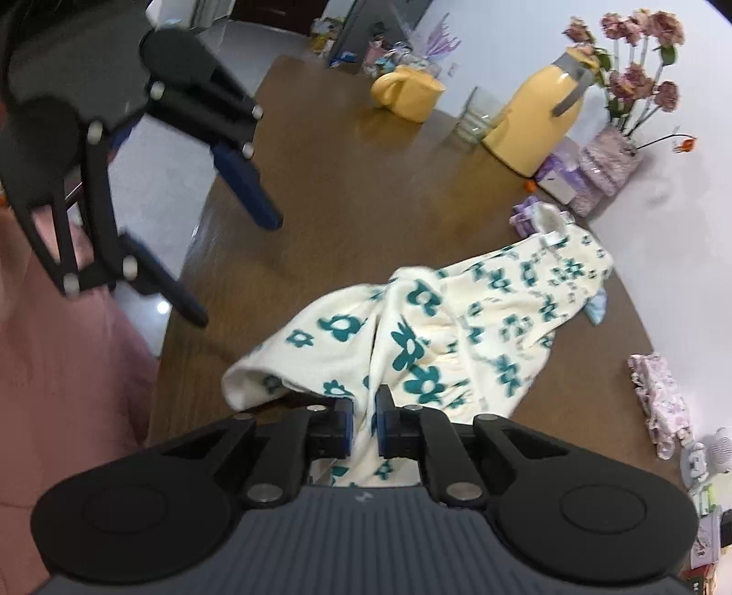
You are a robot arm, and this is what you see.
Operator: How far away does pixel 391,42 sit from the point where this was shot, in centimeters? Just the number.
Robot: 199.9
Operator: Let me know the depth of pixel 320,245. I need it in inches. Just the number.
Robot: 11.2
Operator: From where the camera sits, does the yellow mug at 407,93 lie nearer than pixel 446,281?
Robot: no
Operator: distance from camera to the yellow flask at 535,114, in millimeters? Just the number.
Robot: 541
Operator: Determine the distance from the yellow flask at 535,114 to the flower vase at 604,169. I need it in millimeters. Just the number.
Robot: 234
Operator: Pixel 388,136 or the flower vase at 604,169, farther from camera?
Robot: flower vase at 604,169
